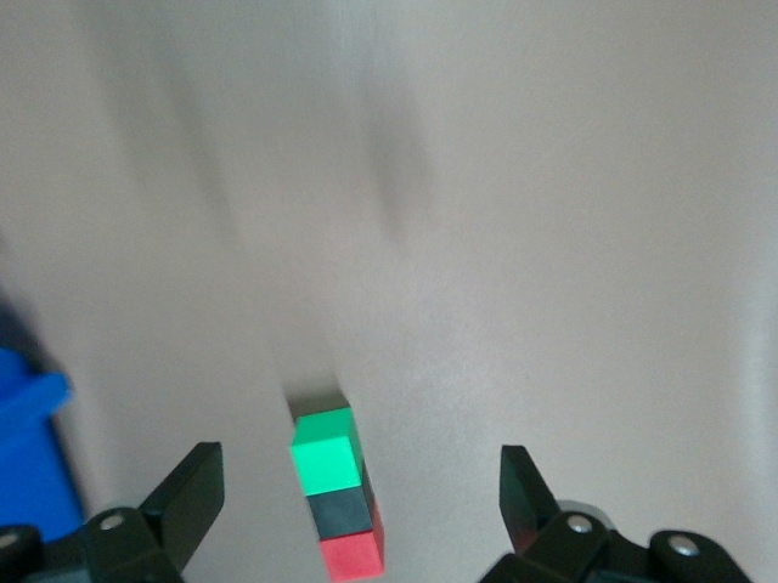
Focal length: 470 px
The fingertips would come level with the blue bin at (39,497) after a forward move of 0.088 metres.
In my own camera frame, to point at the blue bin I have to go down.
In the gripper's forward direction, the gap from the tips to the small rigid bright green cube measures 0.093 metres.
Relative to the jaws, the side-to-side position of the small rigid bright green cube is 0.027 metres to the left.
